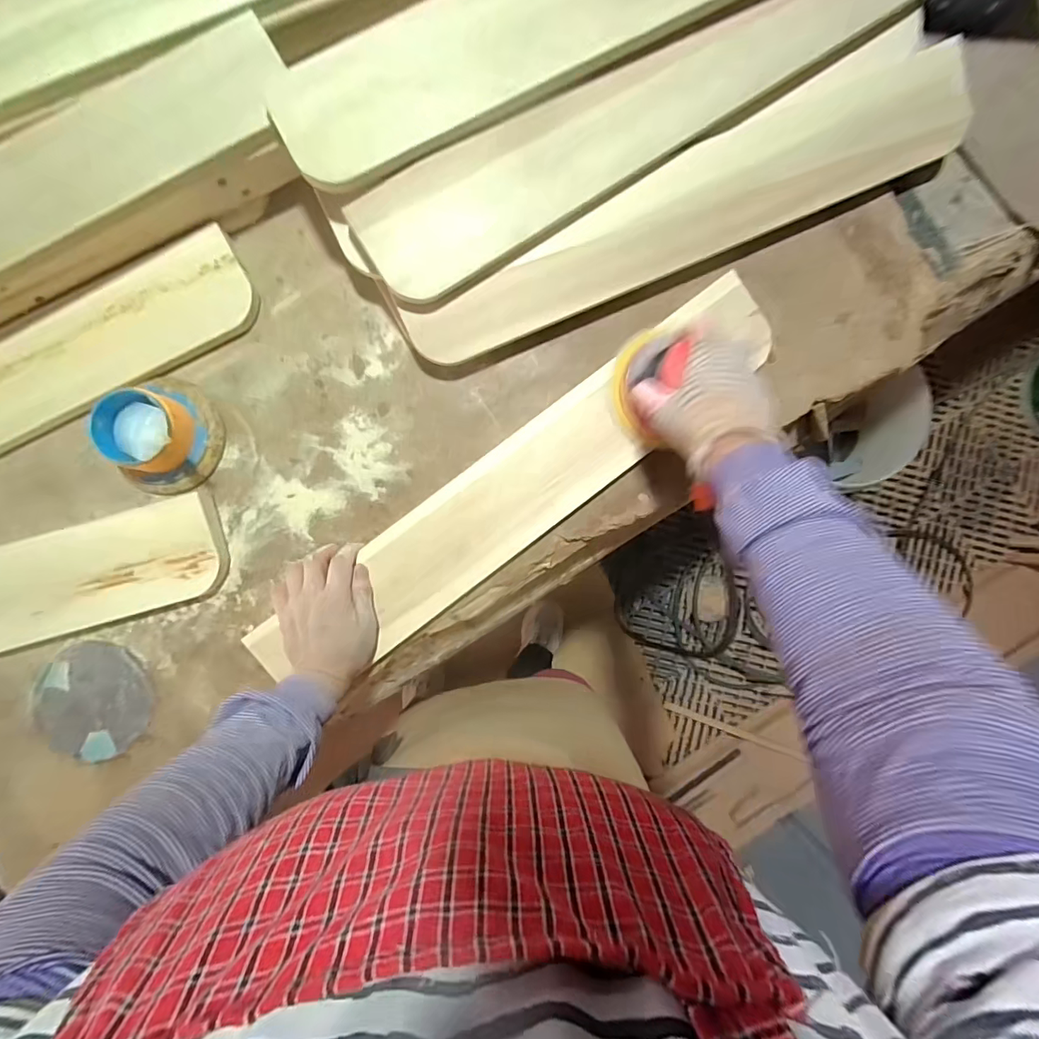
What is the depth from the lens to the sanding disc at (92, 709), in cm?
47.8
